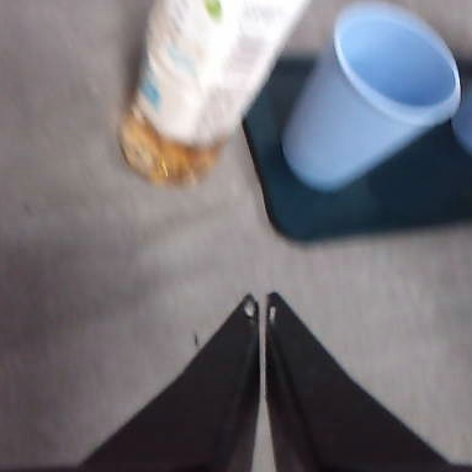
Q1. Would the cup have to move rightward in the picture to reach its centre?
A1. no

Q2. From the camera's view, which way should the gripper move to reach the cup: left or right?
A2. right

